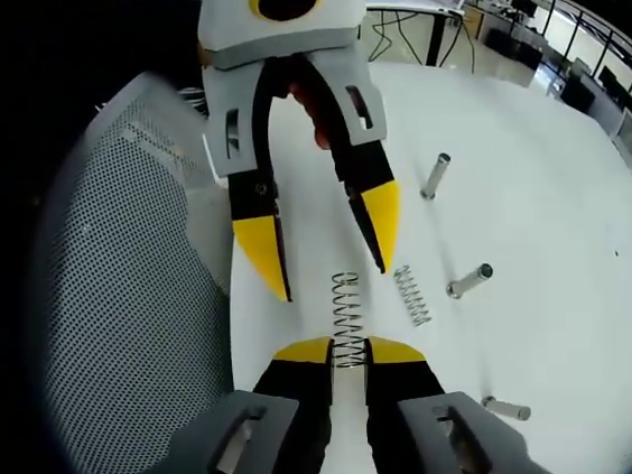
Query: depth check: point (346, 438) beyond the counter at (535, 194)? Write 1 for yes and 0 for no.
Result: 0
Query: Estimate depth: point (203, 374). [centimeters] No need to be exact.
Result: Around 17 cm.
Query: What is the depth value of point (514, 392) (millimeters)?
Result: Around 123 mm.
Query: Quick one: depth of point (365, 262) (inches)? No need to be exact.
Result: Around 8 in.
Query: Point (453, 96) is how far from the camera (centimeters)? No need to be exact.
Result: Around 32 cm.
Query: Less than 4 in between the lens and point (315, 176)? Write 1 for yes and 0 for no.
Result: 0
